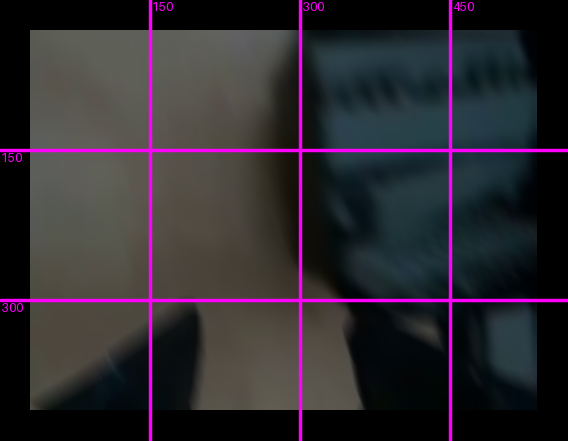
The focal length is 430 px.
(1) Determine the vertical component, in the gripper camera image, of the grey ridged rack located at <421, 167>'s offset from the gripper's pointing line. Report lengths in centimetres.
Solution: up by 3.3 cm
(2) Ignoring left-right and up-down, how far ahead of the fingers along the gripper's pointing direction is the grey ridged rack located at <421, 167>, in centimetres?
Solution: 3.9 cm
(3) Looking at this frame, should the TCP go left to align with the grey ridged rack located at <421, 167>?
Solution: no
